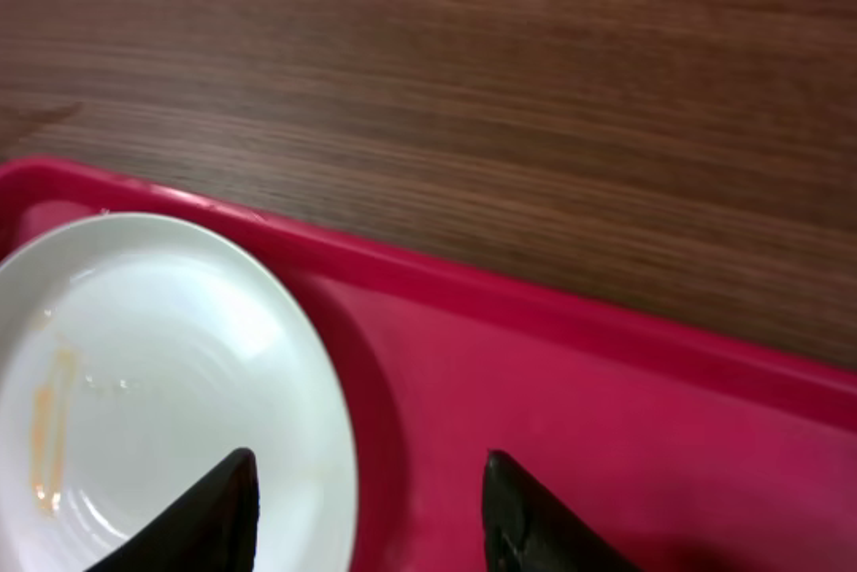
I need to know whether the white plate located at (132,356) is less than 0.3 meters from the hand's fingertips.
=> yes
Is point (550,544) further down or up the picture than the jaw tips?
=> down
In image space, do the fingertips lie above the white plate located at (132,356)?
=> no
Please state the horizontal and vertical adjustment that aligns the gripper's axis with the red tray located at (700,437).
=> 0.100 meters right, 0.036 meters down
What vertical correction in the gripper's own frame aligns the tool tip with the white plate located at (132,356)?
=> 0.039 meters down
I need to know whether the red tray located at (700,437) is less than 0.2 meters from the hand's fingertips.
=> yes
